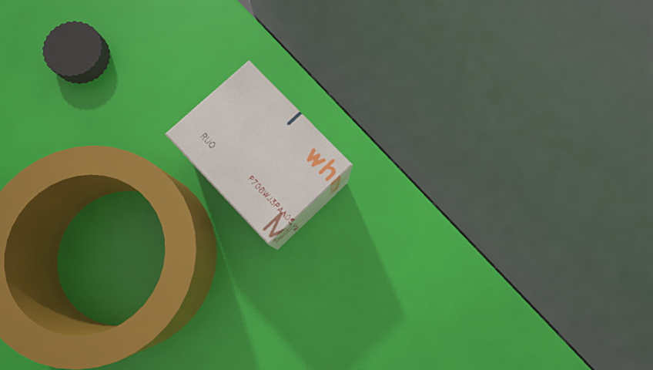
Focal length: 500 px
### The cap seen at 76,52 — depth?
0.293 m

### What's the depth of the box seen at 262,155 in this frame?
0.243 m

### How far does the surface at 559,138 lie from the point of view of this shot?
0.617 m

### Which lies at the greater depth: the surface at 8,213 or the surface at 467,155?
the surface at 467,155

### I'm trying to tell which is farther from the camera, the surface at 71,254 or the surface at 177,261.
the surface at 71,254

### From the camera, how far is the surface at 155,186?
0.242 m

### Tell me the distance from the viewpoint to the surface at 322,164.
0.243 m

